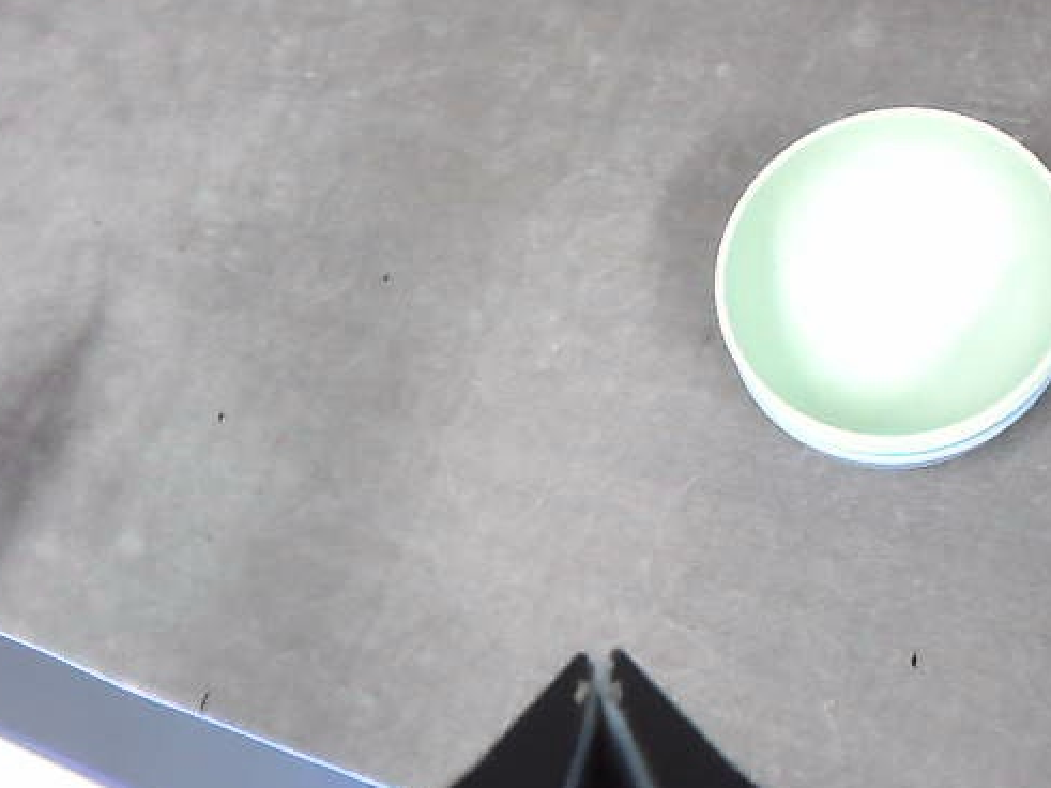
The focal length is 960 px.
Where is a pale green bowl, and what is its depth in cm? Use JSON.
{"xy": [900, 260], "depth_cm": 42.6}
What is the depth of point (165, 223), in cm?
59.6
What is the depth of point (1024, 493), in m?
0.420
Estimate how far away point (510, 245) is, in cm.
52.7
